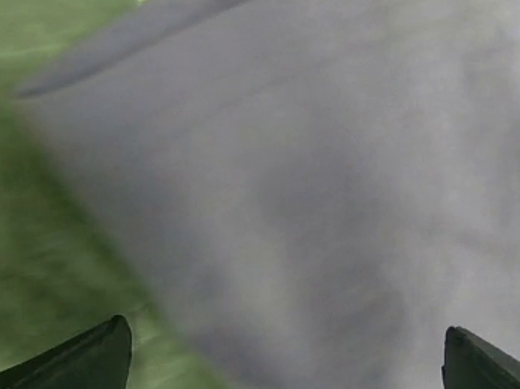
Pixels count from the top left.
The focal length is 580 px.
is it lined up with the cloth at (498, 127) within 3 cm or not
Answer:
no
